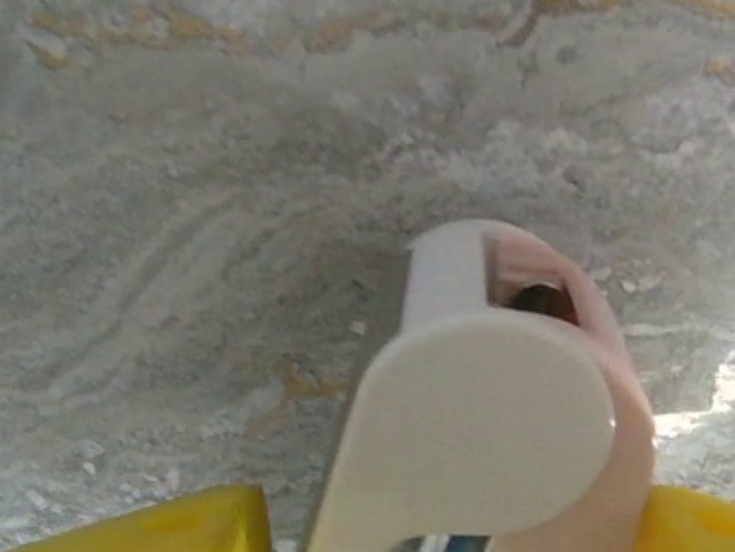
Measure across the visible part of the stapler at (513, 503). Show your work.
True size ≈ 3.3 cm
Edge pixels: (335, 450), (633, 539)
Size in pixels = √((633 - 335)² + (539 - 450)²) = 311 px
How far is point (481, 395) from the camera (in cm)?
7.4
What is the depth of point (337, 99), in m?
0.09
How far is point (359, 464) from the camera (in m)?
0.08
